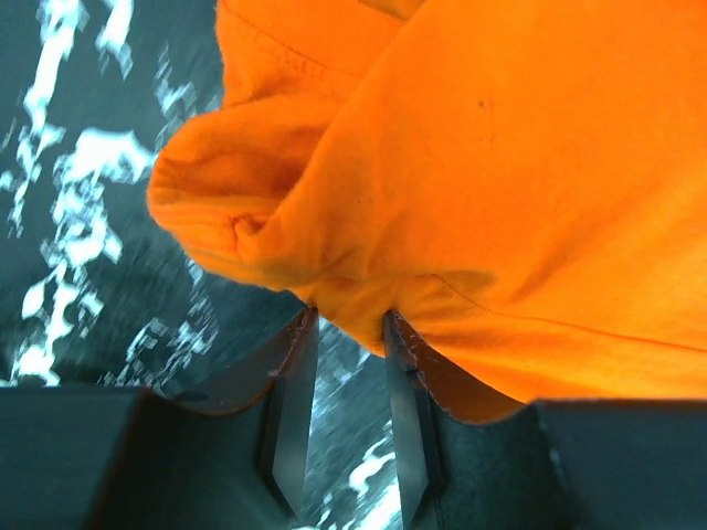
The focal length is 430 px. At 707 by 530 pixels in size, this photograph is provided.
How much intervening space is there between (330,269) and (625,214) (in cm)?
9.5

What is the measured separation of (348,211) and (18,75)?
10.7 centimetres

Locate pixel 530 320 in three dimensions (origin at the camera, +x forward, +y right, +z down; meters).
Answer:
(0.151, 0.062, 0.018)

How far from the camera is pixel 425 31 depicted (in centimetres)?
11.7

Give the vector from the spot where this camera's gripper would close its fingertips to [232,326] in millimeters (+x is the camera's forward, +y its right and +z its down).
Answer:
(8, -43, 2)

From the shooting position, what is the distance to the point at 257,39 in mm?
119

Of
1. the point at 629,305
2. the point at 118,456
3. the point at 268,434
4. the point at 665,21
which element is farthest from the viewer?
the point at 629,305

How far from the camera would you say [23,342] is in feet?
0.547

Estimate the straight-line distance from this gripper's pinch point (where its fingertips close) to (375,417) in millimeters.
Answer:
46

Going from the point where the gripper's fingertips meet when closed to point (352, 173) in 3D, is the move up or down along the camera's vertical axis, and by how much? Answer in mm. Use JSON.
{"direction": "up", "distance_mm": 48}

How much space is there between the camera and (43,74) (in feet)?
0.418

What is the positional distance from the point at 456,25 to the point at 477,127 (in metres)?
0.028

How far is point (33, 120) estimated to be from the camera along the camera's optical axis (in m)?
0.133

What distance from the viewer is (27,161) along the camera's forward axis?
0.138 metres

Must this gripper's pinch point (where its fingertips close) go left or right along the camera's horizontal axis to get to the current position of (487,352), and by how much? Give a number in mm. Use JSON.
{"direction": "right", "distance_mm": 49}

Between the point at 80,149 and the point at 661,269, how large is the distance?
192 millimetres

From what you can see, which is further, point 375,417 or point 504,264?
point 375,417

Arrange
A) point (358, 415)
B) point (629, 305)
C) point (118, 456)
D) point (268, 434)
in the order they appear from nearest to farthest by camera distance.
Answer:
point (118, 456), point (268, 434), point (629, 305), point (358, 415)

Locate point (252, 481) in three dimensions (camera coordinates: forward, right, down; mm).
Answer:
(61, -15, 30)

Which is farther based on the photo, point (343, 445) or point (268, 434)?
point (343, 445)

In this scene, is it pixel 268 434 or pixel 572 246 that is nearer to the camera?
pixel 268 434

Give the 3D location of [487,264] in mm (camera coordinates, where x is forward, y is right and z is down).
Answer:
(139, 43, -2)

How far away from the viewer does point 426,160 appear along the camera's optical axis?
13.0cm

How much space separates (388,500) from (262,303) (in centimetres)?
10.7

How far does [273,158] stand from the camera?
0.132 metres

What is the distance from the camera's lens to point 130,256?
14.9 cm

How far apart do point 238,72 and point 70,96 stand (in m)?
0.054
